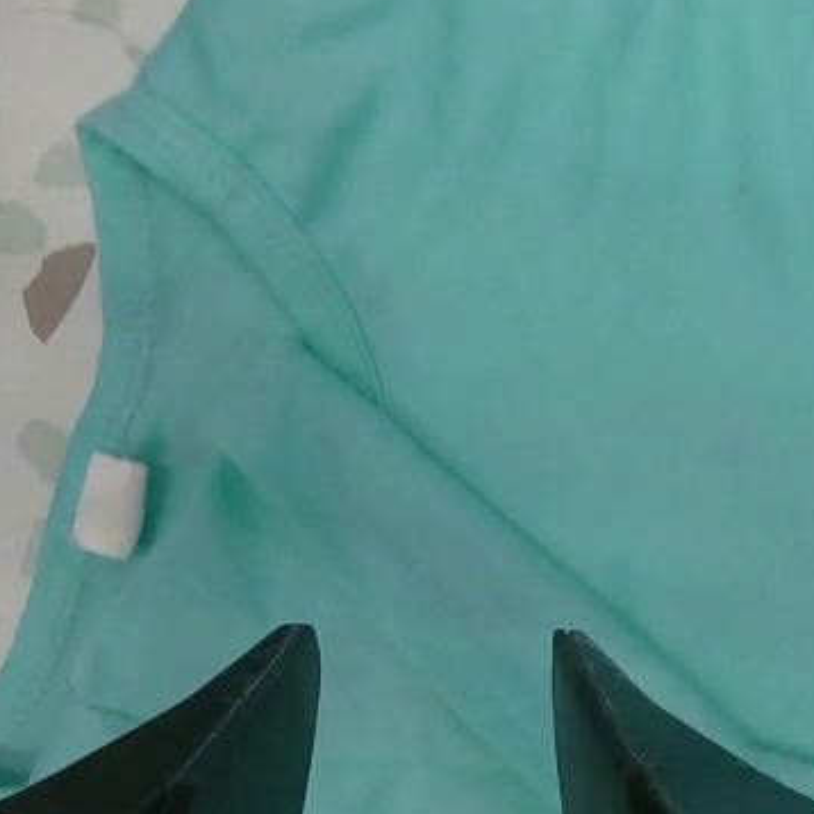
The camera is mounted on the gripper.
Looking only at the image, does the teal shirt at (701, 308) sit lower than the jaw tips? no
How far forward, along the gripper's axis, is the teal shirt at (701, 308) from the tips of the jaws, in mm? 105
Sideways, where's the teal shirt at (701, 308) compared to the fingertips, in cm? right by 6.5
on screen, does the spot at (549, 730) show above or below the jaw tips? below
